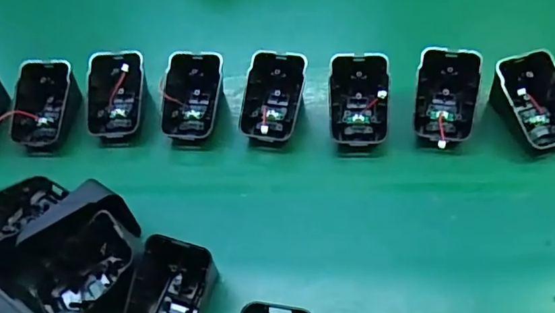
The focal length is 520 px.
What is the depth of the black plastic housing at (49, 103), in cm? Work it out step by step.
Opposite edges: (46, 60), (46, 154)
Real span: about 7.6 cm
Apparent span = 154 - 60 = 94 px
Distance = focal length * real span / apparent span = 520 * 7.6 / 94 = 42.0 cm
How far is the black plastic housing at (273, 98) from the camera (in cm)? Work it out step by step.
Opposite edges: (280, 53), (263, 144)
Real span: about 7.2 cm
Apparent span = sqrt((280 - 263)^2 + (144 - 53)^2) = 93 px
Distance = focal length * real span / apparent span = 520 * 7.2 / 93 = 40.3 cm
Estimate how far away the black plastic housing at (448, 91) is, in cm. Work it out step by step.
Opposite edges: (451, 50), (442, 149)
Real span: about 7.3 cm
Apparent span = sqrt((451 - 442)^2 + (149 - 50)^2) = 99 px
Distance = focal length * real span / apparent span = 520 * 7.3 / 99 = 38.3 cm
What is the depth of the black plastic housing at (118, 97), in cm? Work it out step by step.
Opposite edges: (119, 51), (118, 145)
Real span: about 7.5 cm
Apparent span = sqrt((119 - 118)^2 + (145 - 51)^2) = 94 px
Distance = focal length * real span / apparent span = 520 * 7.5 / 94 = 41.5 cm
